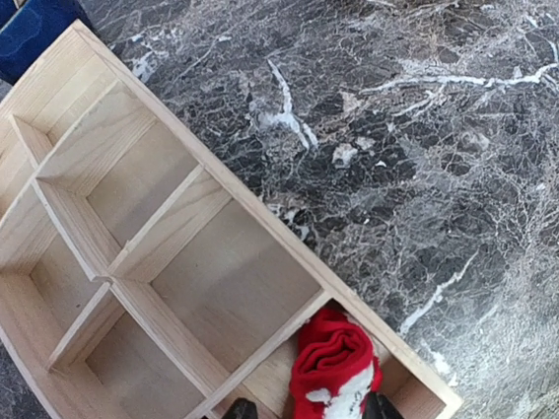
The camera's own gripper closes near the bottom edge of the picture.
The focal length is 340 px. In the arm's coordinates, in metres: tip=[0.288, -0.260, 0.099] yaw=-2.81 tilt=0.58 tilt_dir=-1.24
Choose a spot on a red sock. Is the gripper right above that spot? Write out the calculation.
Red sock: pixel (336, 371)
Where the gripper would land: (310, 379)
Offset right in the image: about 0.010 m
Offset up in the image: about 0.003 m
Image right, in the arm's axes = (cos(yaw), sin(yaw)) = (cos(-2.81), sin(-2.81)) = (-0.946, -0.326)
Image up, in the arm's axes = (-sin(yaw), cos(yaw)) = (0.326, -0.946)
Move = offset right * image right + offset up * image up = 0.010 * (-0.946, -0.326) + 0.003 * (0.326, -0.946) = (-0.008, -0.006) m
Target = tip + move = (0.288, -0.260) + (-0.008, -0.006) = (0.280, -0.266) m
Length of the move = sqrt((-0.008)^2 + (-0.006)^2) = 0.010 m
Lined up (within 0.02 m)? 0.010 < 0.02, so yes
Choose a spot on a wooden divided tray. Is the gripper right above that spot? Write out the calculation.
Wooden divided tray: pixel (157, 294)
Where the gripper would land: (310, 379)
Offset right in the image: about -0.086 m
Offset up in the image: about 0.032 m
Image right, in the arm's axes = (cos(yaw), sin(yaw)) = (cos(-2.81), sin(-2.81)) = (-0.946, -0.326)
Image up, in the arm's axes = (-sin(yaw), cos(yaw)) = (0.326, -0.946)
Move = offset right * image right + offset up * image up = -0.086 * (-0.946, -0.326) + 0.032 * (0.326, -0.946) = (0.092, -0.002) m
Target = tip + move = (0.288, -0.260) + (0.092, -0.002) = (0.380, -0.262) m
Length of the move = sqrt(0.092^2 + (-0.002)^2) = 0.092 m
Lined up (within 0.02 m)? 0.092 >= 0.02, so no
